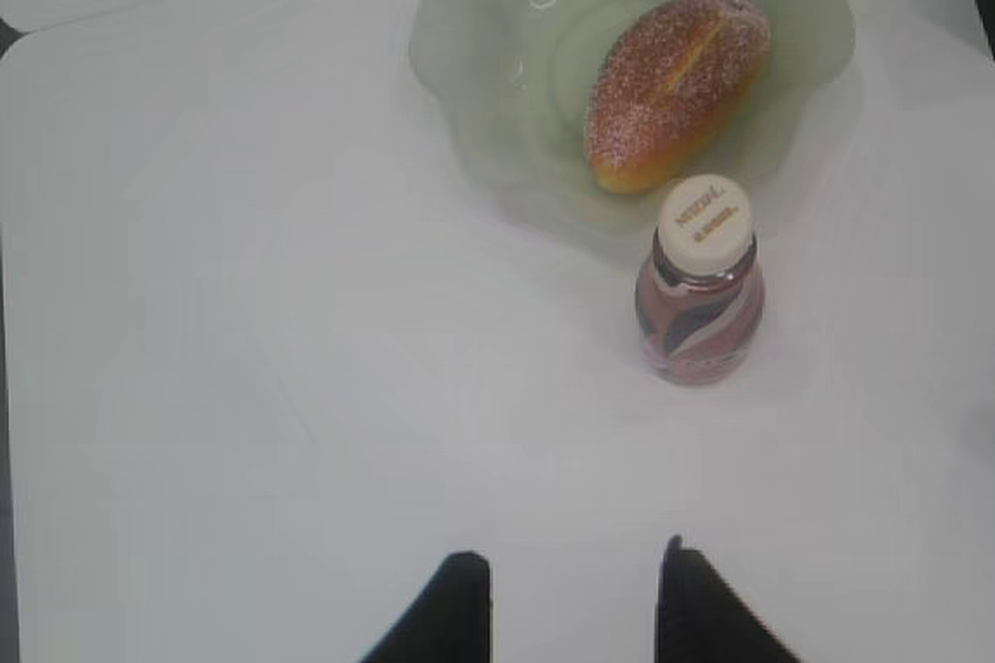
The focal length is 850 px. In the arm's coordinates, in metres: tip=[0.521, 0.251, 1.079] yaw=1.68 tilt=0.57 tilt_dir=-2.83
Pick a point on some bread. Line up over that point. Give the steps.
Bread: at (681, 70)
Spot straight below the gripper: (642, 567)
Gap right in the image ≈ 0.022 m
Gap up in the image ≈ 0.232 m
Image right, in the arm's axes = (cos(yaw), sin(yaw)) = (cos(1.68), sin(1.68)) = (-0.109, 0.994)
Image up, in the arm's axes = (-sin(yaw), cos(yaw)) = (-0.994, -0.109)
Move = gap right × image right + gap up × image up = 0.022 × (-0.109, 0.994) + 0.232 × (-0.994, -0.109) = (-0.233, -0.003) m
Goal = tip + move = (0.521, 0.251) + (-0.233, -0.003) = (0.288, 0.248) m
Length of the move = √((-0.233)² + (-0.003)²) = 0.233 m
Lined up already (within 0.02 m)? 0.233 ≥ 0.02, so no
